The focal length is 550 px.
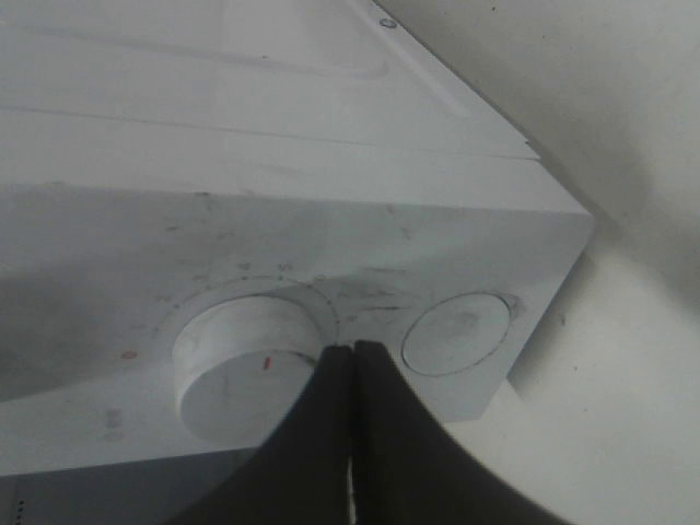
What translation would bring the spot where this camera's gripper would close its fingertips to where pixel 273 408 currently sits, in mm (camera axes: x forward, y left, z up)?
(13, 19, -9)

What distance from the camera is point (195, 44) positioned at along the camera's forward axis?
0.574ft

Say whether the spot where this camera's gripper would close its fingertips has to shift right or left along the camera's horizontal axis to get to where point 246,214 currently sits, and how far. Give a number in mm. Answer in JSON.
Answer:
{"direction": "left", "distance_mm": 22}

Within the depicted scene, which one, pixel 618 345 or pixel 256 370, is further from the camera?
pixel 618 345

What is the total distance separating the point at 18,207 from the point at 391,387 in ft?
0.249

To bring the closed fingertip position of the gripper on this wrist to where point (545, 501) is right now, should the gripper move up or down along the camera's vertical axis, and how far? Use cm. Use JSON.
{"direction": "down", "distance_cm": 6.0}

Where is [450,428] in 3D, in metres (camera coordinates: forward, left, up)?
(0.246, -0.045, -0.083)

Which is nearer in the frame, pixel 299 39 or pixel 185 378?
pixel 185 378

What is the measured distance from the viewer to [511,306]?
0.165 meters

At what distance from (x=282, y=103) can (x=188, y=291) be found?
0.203 feet

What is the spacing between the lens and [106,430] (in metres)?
0.147

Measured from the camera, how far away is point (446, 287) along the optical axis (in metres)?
0.151

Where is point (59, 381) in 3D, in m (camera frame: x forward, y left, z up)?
(0.131, 0.069, -0.033)

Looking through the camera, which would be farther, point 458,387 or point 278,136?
point 458,387

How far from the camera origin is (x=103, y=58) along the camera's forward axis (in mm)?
148

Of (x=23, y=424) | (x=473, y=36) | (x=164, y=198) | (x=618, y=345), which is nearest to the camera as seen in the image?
(x=164, y=198)

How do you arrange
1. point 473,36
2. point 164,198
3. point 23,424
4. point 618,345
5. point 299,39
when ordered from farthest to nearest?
point 473,36 > point 299,39 > point 618,345 > point 23,424 > point 164,198

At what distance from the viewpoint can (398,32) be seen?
0.264m

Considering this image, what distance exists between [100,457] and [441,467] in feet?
0.392

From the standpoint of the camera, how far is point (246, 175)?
0.120m

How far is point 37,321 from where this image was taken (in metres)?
0.119

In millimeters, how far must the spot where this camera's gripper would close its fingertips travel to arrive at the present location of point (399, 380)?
24

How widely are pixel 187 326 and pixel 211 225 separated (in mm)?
29

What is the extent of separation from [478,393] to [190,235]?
0.121 meters

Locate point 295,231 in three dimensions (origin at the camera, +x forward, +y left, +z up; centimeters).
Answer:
(12.4, 1.2, 0.2)

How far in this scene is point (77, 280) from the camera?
0.115m

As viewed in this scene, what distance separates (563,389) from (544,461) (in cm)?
2.9
